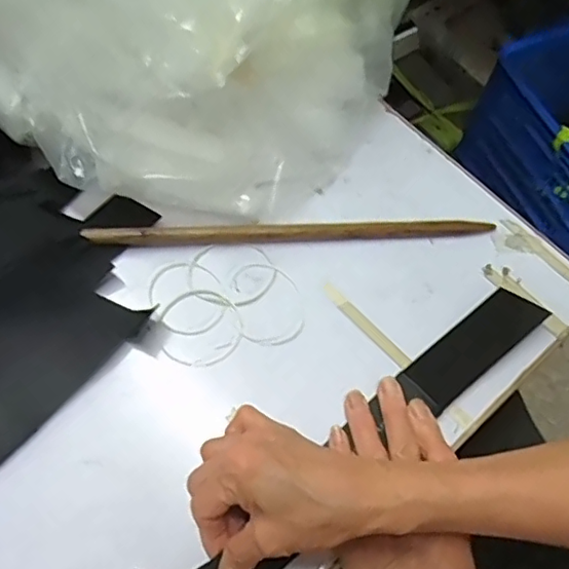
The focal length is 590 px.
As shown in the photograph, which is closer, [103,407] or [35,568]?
[35,568]

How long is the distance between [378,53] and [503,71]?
83.3 centimetres

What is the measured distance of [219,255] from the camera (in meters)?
0.454

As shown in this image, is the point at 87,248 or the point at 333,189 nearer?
the point at 87,248

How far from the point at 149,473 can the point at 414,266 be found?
0.795 feet

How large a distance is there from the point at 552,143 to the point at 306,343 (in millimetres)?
890

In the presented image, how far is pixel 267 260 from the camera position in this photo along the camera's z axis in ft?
1.484

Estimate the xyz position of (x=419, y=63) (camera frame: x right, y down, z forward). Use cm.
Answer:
(31.6, -51.7, 138.1)

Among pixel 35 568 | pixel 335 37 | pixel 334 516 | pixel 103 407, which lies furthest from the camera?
pixel 335 37

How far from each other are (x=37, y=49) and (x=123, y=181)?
105 millimetres

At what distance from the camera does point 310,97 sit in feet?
1.526

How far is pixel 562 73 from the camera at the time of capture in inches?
61.52

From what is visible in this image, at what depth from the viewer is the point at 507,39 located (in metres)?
1.627

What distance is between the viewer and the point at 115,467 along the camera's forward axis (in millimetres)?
390

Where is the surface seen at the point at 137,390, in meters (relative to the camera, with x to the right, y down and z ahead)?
(-0.102, 0.074, 0.411)

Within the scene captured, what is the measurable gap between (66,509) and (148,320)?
0.439ft

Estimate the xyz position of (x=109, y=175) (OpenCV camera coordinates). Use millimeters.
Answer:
(-132, -83, 448)

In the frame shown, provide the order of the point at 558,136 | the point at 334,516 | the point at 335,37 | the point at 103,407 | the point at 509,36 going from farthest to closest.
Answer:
the point at 509,36
the point at 558,136
the point at 335,37
the point at 103,407
the point at 334,516

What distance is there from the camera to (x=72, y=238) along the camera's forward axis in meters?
0.429

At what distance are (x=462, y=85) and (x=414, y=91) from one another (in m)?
0.207

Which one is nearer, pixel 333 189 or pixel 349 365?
pixel 349 365

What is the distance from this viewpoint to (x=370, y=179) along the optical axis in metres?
0.492

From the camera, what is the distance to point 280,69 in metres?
0.439
